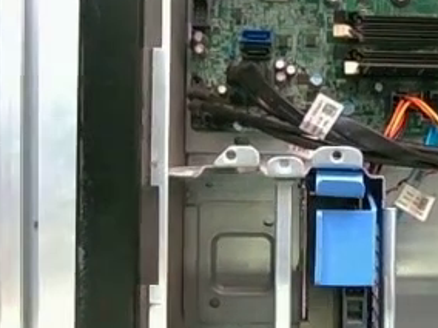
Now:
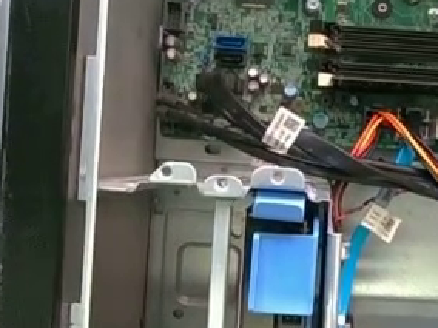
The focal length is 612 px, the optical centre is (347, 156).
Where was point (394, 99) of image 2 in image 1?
[416, 84]
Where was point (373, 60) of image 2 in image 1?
[395, 48]
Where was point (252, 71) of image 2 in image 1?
[279, 63]
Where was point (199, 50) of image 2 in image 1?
[225, 44]
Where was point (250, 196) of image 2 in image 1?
[311, 175]
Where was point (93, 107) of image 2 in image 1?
[161, 96]
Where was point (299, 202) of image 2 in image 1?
[359, 179]
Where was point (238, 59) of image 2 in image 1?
[264, 51]
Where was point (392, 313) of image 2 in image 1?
[422, 292]
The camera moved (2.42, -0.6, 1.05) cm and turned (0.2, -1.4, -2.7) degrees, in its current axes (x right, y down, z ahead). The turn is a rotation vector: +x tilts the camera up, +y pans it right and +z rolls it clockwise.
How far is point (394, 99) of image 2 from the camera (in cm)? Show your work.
Same point in image 1: (416, 84)
Lens distortion: small
Without the rotation = (416, 84) rotated by (-0.2, 1.4, 2.7) degrees = (434, 90)
Shift in x = 434 - 394 = 40 px
Pixels from centre = 434 - 347 = 87 px
Depth = (focal length * move right - pixels from centre * move ahead) / shift = (612 * 2.42 - 87 * 1.05) / 40 = (1481.04 - 91.35) / 40 = 1389.69 / 40 = 34.7 cm
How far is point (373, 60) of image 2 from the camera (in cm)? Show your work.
Same point in image 1: (395, 48)
Lens distortion: small
Without the rotation = (395, 48) rotated by (-0.2, 1.4, 2.7) degrees = (415, 53)
Shift in x = 415 - 373 = 42 px
Pixels from centre = 415 - 347 = 68 px
Depth = (focal length * move right - pixels from centre * move ahead) / shift = (612 * 2.42 - 68 * 1.05) / 42 = (1481.04 - 71.4) / 42 = 1409.64 / 42 = 33.6 cm
